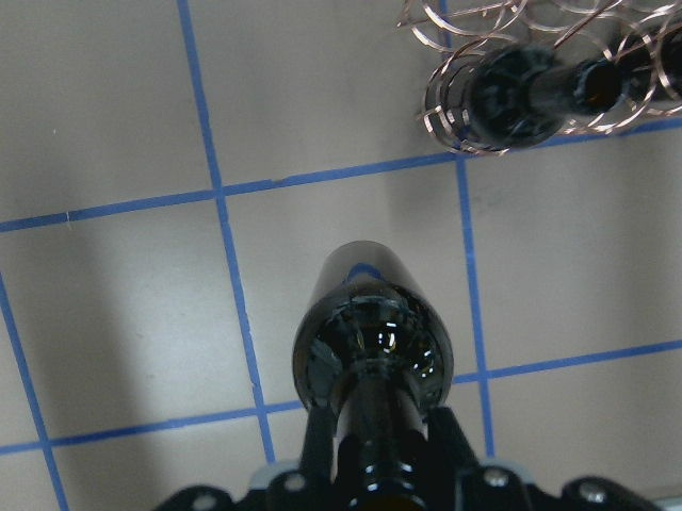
What distance separates point (461, 96) from the camera?

13.8 inches

Ranking point (37, 484) and point (72, 40) by distance from the camera, which comes out farther?

point (37, 484)

What's the distance to point (616, 176) from the camera position?

19.8 inches

